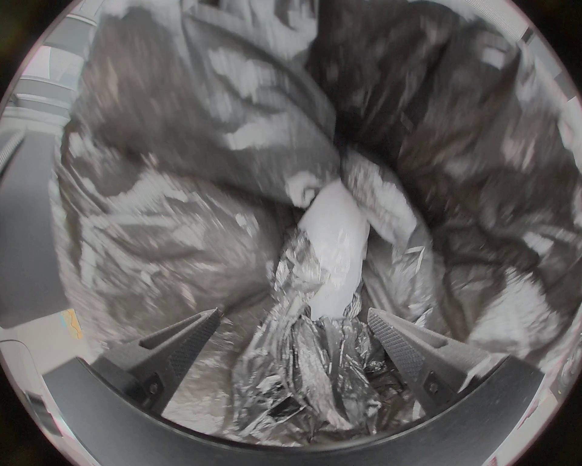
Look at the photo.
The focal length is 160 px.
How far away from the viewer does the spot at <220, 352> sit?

0.099 meters

